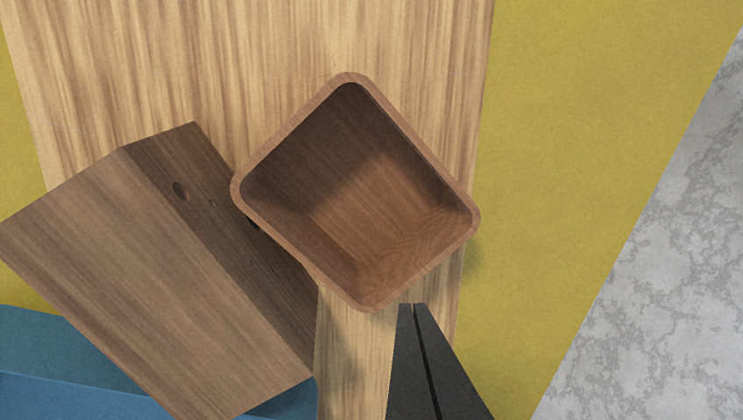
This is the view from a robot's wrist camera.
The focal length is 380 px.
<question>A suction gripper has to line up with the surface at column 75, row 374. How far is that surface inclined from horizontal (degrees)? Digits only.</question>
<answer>90</answer>
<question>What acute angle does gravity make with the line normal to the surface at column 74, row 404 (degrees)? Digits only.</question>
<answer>0</answer>
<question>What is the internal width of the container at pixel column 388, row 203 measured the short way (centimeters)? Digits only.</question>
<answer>7.9</answer>
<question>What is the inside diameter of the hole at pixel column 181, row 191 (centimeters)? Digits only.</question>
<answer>1.0</answer>
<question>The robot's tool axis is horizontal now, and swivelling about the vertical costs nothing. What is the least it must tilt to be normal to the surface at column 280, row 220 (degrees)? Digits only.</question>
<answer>0</answer>
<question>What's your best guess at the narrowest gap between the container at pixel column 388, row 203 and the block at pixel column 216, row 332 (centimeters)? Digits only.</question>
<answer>1.2</answer>
